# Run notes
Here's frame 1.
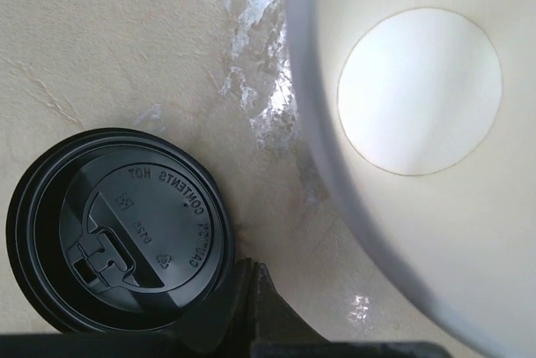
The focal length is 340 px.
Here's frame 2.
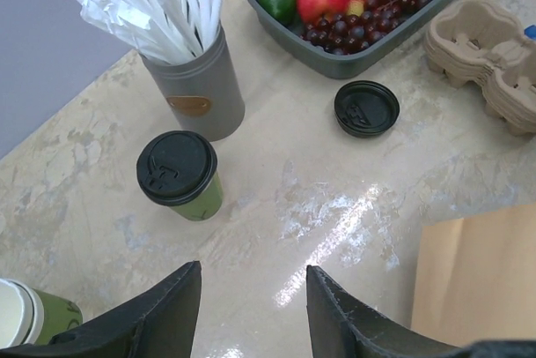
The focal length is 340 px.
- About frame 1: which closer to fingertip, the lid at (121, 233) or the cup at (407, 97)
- the lid
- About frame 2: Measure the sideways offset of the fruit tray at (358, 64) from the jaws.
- right: 13.7 cm
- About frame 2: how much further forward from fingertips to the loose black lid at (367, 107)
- 36.6 cm
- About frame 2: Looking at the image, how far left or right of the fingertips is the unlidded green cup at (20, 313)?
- left: 23.0 cm
